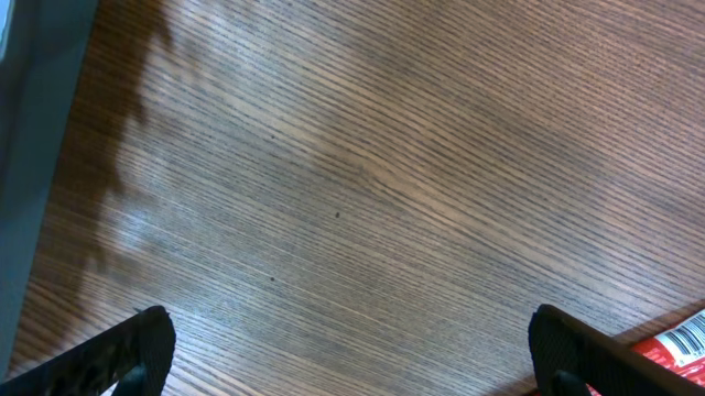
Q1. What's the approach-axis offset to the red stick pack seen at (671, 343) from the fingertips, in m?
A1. roughly 0.043 m

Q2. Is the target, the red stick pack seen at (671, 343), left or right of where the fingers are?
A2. right

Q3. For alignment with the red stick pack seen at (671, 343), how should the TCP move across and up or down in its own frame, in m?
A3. 0.141 m right / 0.055 m down

